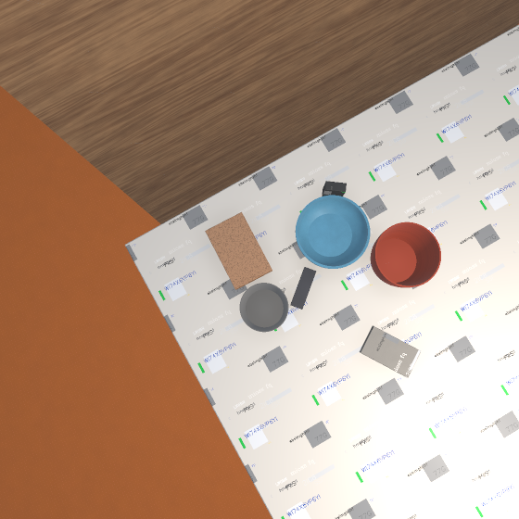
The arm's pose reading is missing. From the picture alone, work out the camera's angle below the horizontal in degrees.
83
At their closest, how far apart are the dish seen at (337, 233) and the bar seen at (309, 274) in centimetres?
1.3
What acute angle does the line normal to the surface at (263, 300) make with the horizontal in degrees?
90
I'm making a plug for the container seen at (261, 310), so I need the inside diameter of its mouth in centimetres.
8.1
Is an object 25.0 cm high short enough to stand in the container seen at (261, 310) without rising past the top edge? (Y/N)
N
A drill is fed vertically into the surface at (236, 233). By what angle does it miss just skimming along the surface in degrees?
90
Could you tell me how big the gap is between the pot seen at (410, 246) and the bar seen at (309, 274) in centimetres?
10.3
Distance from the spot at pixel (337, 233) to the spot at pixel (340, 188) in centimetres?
9.1
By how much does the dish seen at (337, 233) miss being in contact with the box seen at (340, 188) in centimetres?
0.5
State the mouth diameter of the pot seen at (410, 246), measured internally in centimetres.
11.1
